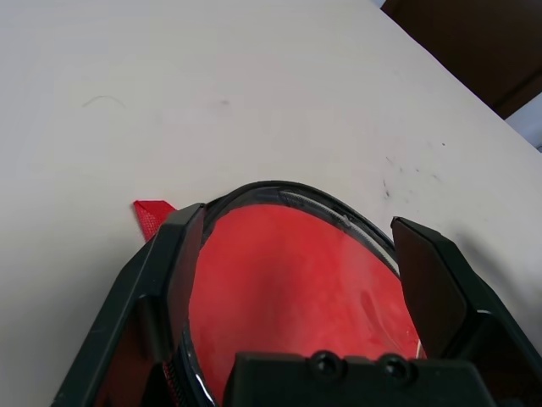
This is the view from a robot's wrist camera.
Operator: Where along the depth axis is point x=131, y=338, counting from the camera? [cm] Round it. Spell it out.
Robot: Seven centimetres.
Operator: distance point x=457, y=319 and point x=131, y=338
[cm] Round it. Spell it out.
Robot: Eight centimetres.
Operator: Estimate how far from the lens point x=457, y=319 is. [cm] Round it. Spell it out.
Robot: Eight centimetres.
Operator: depth of point x=157, y=353
[cm] Round it. Spell it out.
Robot: Nine centimetres.
